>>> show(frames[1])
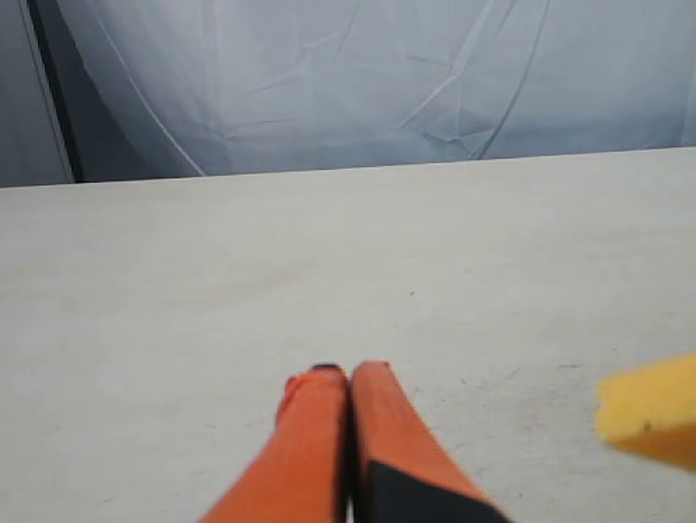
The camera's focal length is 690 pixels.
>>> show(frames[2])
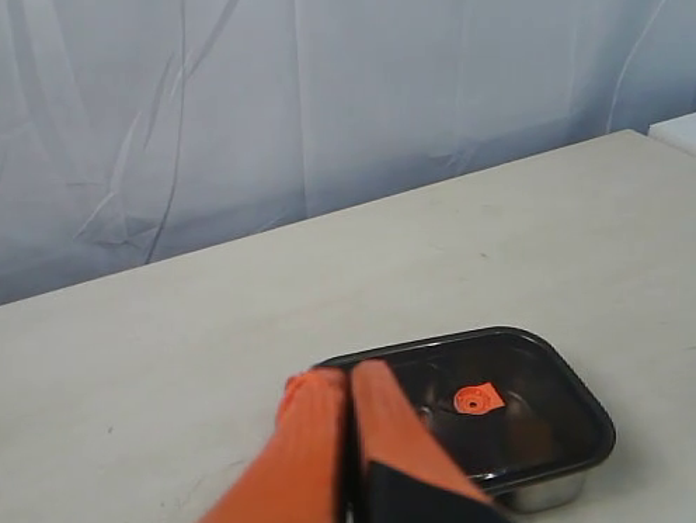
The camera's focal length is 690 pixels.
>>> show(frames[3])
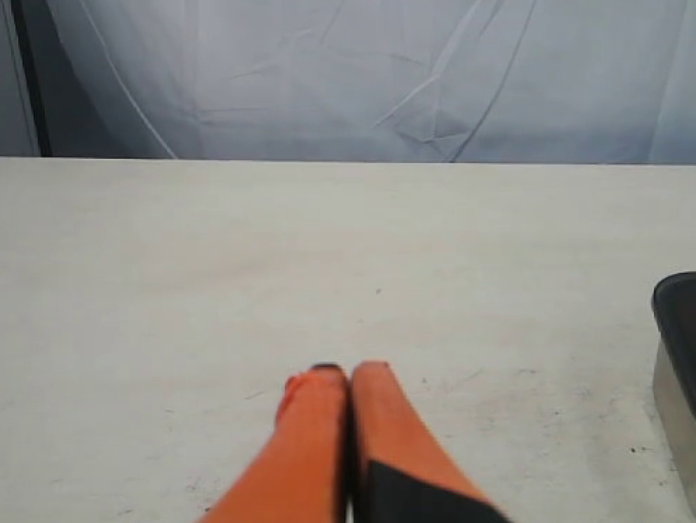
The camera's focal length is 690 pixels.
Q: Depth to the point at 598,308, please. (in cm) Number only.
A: 49.6
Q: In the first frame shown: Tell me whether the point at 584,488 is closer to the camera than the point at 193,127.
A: Yes.
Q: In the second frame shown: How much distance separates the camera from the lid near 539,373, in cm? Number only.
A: 60.6
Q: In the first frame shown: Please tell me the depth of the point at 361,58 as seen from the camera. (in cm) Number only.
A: 70.7
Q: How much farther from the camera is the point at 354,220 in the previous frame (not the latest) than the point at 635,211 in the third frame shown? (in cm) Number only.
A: 28.2
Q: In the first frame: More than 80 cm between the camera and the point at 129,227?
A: No.
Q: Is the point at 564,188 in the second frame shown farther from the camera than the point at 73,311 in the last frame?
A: Yes.
